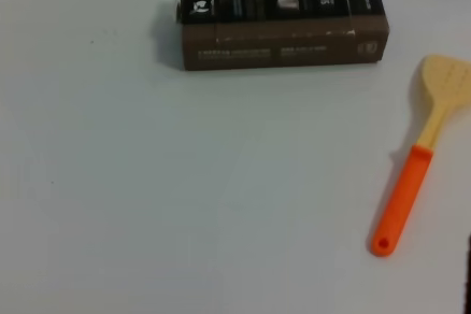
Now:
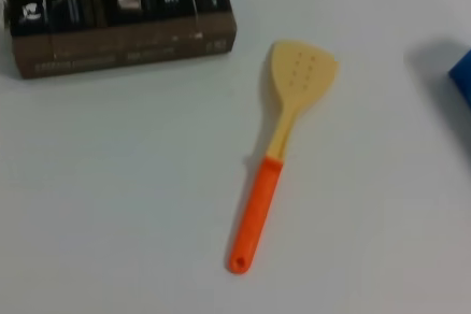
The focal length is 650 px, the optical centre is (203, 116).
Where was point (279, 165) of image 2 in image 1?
[429, 154]
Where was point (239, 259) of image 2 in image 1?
[382, 240]
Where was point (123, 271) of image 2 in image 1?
[264, 235]
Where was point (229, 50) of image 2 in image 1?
[379, 59]
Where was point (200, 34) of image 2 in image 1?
[353, 31]
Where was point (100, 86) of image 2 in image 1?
[254, 80]
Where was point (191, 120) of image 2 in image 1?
[339, 114]
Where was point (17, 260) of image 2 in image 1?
[165, 213]
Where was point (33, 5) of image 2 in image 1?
[203, 2]
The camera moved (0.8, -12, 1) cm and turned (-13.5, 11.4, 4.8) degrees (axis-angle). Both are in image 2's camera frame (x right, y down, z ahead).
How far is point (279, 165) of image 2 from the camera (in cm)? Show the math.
In image 1: (429, 154)
Lens distortion: small
With the camera's turn undone = (429, 154) rotated by (13.5, -11.4, -4.8) degrees = (290, -12)
Disparity in y = -12 - 165 = -177 px
Pixels from centre = -12 - 116 = -128 px
Depth = (focal length * move down - pixels from centre * move ahead) / disparity = (650 * (-12) - (-128) * 1) / (-177) = (-7800 - (-128)) / (-177) = -7672 / (-177) = 43.3 cm
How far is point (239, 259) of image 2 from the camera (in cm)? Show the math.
In image 1: (382, 240)
Lens distortion: small
With the camera's turn undone = (382, 240) rotated by (13.5, -11.4, -4.8) degrees = (249, 74)
Disparity in y = 74 - 259 = -185 px
Pixels from centre = 74 - 116 = -42 px
Depth = (focal length * move down - pixels from centre * move ahead) / disparity = (650 * (-12) - (-42) * 1) / (-185) = (-7800 - (-42)) / (-185) = -7758 / (-185) = 41.9 cm
